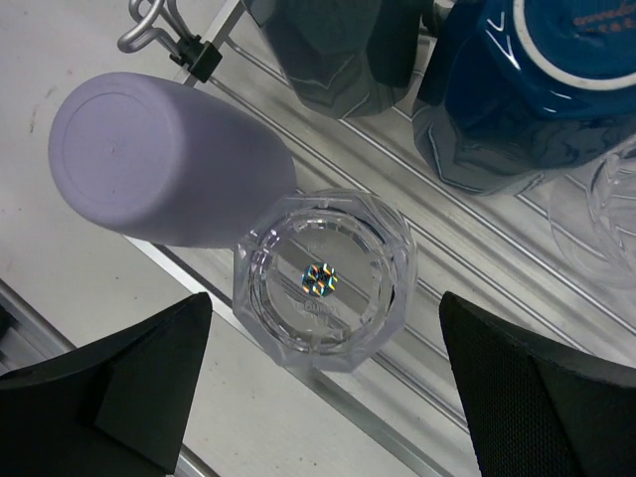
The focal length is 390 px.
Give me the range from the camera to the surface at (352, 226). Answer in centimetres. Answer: The depth is 13.6 centimetres.
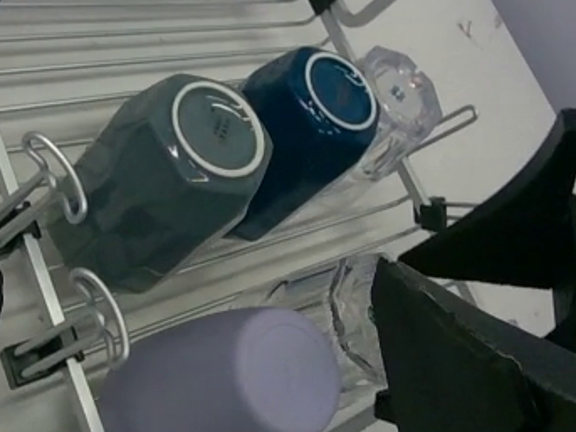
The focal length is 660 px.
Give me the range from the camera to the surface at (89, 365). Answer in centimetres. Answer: The depth is 37.1 centimetres.
